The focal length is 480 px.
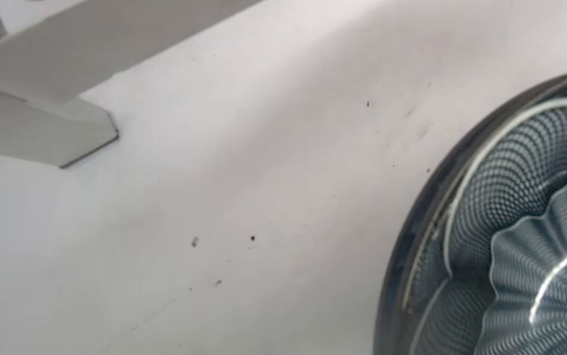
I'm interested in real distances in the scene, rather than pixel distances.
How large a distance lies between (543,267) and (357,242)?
0.06m

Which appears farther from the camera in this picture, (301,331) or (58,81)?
(301,331)

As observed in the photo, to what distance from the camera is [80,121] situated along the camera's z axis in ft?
0.48

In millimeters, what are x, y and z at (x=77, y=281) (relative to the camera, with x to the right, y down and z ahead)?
(-61, 30, 168)

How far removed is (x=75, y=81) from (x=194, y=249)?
0.200 ft

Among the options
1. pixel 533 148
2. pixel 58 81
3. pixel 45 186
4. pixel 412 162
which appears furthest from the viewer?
pixel 45 186

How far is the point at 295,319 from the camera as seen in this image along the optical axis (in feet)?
0.51

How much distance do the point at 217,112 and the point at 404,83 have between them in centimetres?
6.2

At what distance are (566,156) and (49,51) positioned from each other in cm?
11.5

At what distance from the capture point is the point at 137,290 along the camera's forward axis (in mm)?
165

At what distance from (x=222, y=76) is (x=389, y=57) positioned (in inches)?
2.17

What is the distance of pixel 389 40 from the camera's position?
15.5 cm

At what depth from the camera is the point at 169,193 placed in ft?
0.54

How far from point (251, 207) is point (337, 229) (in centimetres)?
2.8

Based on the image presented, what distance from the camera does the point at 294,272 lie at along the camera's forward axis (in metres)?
0.16

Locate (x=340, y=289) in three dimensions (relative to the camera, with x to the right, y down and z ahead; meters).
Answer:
(0.019, 0.033, 0.154)

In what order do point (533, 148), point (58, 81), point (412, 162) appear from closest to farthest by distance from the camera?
1. point (533, 148)
2. point (58, 81)
3. point (412, 162)

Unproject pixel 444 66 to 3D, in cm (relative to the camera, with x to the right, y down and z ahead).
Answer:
(5.4, -3.5, 15.1)

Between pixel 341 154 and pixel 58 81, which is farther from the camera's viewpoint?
pixel 341 154

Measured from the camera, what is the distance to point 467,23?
0.15 metres

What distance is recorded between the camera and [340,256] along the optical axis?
15.5cm

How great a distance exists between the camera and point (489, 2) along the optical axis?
14.9 centimetres
